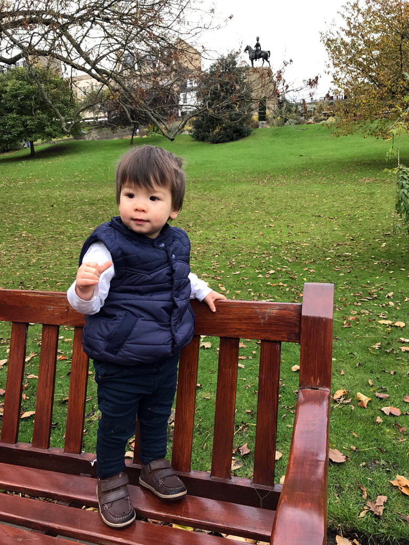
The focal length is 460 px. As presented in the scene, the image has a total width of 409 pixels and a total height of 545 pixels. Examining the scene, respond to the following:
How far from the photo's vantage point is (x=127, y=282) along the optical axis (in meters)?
1.70

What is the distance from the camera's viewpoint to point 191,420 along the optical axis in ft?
6.46

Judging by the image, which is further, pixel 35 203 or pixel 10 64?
pixel 35 203

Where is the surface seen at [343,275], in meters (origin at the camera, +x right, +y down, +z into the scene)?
(2.31, 0.05, 7.59)

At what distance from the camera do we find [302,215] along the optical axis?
1318 centimetres

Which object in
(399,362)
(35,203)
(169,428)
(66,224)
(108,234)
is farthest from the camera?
(35,203)

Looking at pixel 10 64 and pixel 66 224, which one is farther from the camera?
pixel 66 224

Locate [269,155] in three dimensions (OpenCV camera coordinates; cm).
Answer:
(371, -665, 2605)

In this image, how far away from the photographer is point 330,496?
269cm

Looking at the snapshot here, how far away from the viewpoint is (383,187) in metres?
16.2

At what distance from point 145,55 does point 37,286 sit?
4.04 meters

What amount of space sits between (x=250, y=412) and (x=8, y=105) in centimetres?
3150

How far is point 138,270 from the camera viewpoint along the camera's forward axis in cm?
172

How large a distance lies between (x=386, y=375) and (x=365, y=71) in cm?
1700

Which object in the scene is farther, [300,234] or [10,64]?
[300,234]

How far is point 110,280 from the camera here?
66.1 inches

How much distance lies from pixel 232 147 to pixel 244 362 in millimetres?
26958

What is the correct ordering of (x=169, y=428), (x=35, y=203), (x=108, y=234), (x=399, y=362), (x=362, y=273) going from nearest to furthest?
(x=108, y=234), (x=169, y=428), (x=399, y=362), (x=362, y=273), (x=35, y=203)

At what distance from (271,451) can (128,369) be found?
676mm

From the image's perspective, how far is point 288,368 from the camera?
175 inches

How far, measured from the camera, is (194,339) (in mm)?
1976

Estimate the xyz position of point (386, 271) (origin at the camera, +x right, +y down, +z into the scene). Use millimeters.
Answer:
(3021, -22, 7582)

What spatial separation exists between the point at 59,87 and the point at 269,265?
5.46 meters
